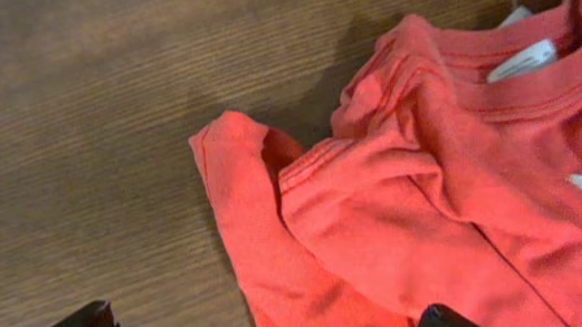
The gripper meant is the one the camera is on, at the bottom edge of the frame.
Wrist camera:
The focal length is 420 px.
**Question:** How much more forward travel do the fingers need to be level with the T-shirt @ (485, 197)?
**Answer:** Around 8.8 cm

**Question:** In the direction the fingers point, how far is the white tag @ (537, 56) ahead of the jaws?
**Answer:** Around 15.2 cm

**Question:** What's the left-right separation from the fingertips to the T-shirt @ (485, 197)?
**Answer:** Right by 9.3 cm

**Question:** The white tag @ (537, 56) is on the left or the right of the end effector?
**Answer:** Right

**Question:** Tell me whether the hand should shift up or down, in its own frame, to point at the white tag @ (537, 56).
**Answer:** Up

